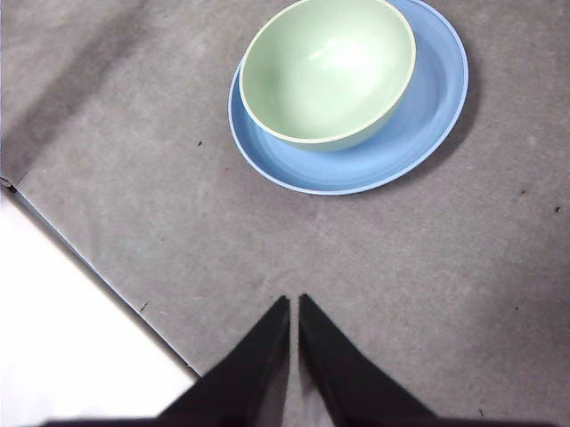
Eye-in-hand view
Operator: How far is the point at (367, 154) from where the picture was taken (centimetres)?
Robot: 33.3 cm
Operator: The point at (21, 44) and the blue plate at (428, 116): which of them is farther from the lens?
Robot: the point at (21, 44)
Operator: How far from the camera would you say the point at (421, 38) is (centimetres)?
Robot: 34.9 cm
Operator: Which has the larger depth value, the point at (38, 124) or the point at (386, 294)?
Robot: the point at (38, 124)
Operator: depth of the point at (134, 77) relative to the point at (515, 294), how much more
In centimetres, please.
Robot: 16.9 cm
